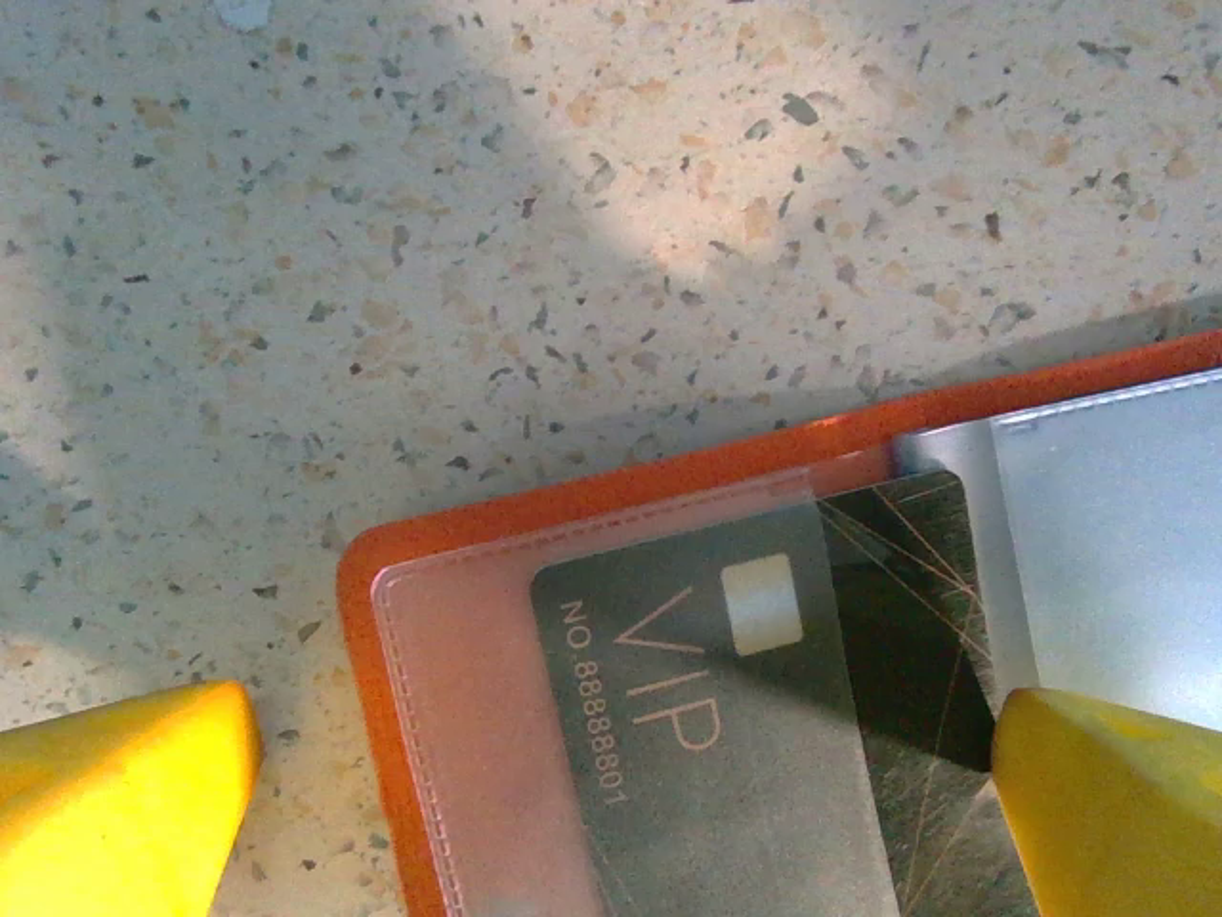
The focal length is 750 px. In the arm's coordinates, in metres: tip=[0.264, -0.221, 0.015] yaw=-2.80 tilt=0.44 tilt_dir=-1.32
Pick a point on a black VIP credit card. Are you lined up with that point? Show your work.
Black VIP credit card: at (770, 679)
Going straight down, the gripper lands at: (621, 730)
Error right in the picture ≈ 0.018 m
Error up in the picture ≈ 0.008 m
Picture right, in the arm's axes = (cos(yaw), sin(yaw)) = (cos(-2.80), sin(-2.80)) = (-0.942, -0.335)
Picture up, in the arm's axes = (-sin(yaw), cos(yaw)) = (0.335, -0.942)
Move = error right × picture right + error up × picture up = 0.018 × (-0.942, -0.335) + 0.008 × (0.335, -0.942) = (-0.014, -0.014) m
Target = tip + move = (0.264, -0.221) + (-0.014, -0.014) = (0.250, -0.235) m
Length of the move = √((-0.014)² + (-0.014)²) = 0.01980 m
Lined up (within 0.02 m)? 0.01980 < 0.02, so yes
